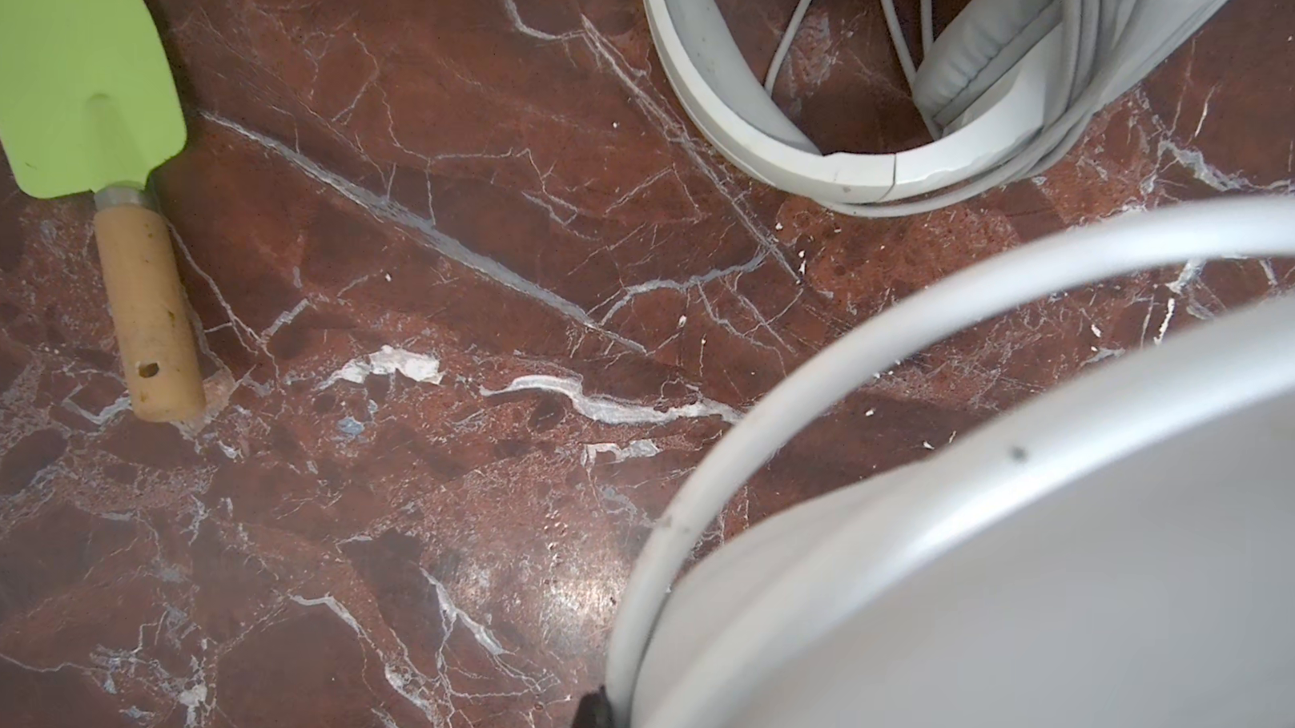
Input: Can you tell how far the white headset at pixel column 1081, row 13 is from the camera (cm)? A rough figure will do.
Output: I'd estimate 15 centimetres.
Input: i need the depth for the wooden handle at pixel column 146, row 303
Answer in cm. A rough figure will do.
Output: Maybe 21 centimetres.
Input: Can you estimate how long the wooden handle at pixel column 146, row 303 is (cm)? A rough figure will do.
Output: around 8 centimetres
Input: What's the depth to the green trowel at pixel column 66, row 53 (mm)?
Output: 216 millimetres or so.
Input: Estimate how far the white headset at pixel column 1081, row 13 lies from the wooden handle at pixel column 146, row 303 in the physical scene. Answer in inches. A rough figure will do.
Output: Close to 13 inches.
